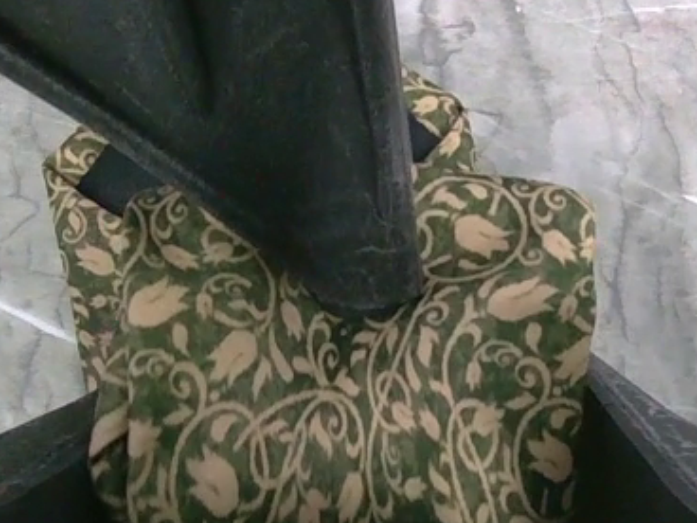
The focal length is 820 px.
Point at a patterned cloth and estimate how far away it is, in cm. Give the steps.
Pixel: (336, 453)
Edge pixels: (95, 423), (590, 340)
Size in the image = √((590 − 95)² + (423 − 340)²) = 502 px
True size ≈ 6.4 cm
Distance = focal length × true size / size in the image = 820 × 6.4 / 502 = 10.5 cm
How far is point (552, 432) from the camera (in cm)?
10.8
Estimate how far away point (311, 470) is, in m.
0.099
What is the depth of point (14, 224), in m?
0.161
